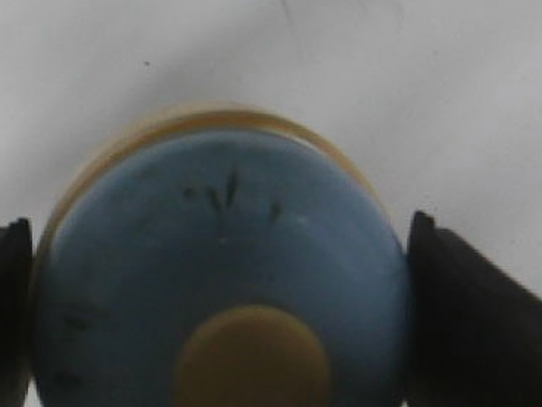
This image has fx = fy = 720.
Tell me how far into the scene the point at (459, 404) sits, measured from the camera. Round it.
I'd say 10 cm.

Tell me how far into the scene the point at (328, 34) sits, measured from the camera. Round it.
I'd say 21 cm.

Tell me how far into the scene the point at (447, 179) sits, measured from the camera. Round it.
I'd say 22 cm.

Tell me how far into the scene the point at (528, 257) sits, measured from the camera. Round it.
I'd say 22 cm.

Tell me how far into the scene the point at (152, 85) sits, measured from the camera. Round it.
I'd say 20 cm.

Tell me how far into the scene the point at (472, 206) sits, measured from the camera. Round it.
I'd say 22 cm.

